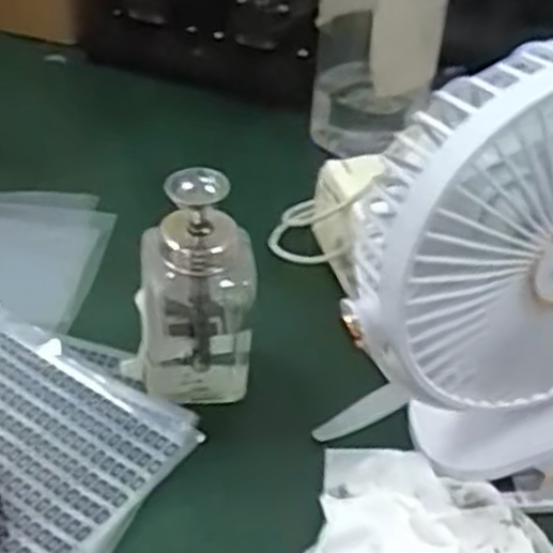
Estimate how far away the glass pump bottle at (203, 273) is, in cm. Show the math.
Endpoints: (204, 167), (190, 406)
Actual span ≈ 11.8 cm
Apparent span = √((204 − 190)² + (406 − 167)²) = 239 px
Focal length ≈ 830 px
Distance from the camera = focal length × actual span ÷ apparent span = 830 × 11.8 ÷ 239 = 41.0 cm
